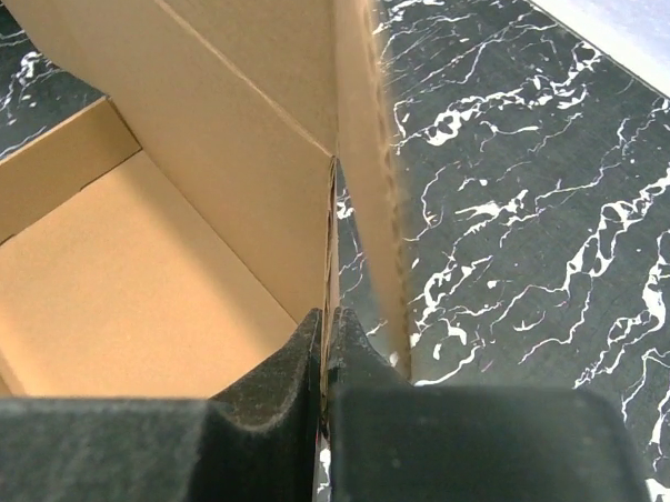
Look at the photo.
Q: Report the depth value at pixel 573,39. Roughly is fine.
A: 18 inches.
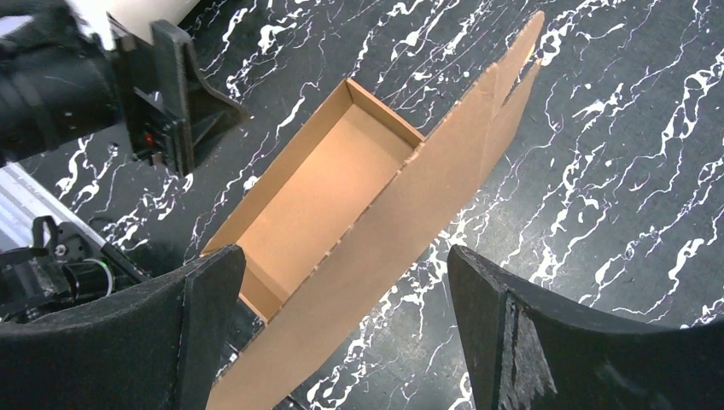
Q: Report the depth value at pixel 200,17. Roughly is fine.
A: 20 inches.
